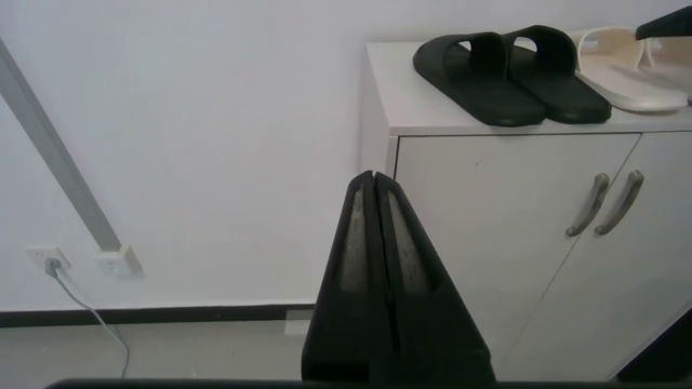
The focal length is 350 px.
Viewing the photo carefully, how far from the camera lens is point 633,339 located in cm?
52.7

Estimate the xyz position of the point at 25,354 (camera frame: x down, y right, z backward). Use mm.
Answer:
(341, -691, -773)

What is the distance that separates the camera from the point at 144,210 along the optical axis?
0.623m

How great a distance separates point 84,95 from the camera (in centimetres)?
49.2

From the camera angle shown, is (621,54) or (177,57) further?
(177,57)

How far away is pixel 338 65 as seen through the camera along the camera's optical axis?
1.585 feet

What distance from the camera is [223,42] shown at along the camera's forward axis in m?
0.459

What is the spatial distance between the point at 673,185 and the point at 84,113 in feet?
2.367

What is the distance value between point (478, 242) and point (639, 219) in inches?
6.72

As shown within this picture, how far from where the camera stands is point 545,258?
0.391m

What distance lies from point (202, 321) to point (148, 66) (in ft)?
1.935

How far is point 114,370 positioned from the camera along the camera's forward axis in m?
0.750

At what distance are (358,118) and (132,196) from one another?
1.334 ft

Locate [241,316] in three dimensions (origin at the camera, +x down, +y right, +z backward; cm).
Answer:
(27.3, -23.3, -82.5)

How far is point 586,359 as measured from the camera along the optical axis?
56.3 centimetres

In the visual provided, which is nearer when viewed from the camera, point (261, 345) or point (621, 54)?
point (621, 54)

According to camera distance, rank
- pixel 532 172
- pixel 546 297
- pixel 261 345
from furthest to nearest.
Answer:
pixel 261 345 → pixel 546 297 → pixel 532 172

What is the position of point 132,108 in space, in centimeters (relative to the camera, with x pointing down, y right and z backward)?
(-13.1, -30.0, -50.6)

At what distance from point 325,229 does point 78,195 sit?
42.0 cm

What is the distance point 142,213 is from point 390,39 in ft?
1.669

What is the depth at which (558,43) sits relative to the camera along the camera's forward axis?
0.339 metres

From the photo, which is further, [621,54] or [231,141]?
[231,141]

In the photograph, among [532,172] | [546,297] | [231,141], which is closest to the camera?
[532,172]
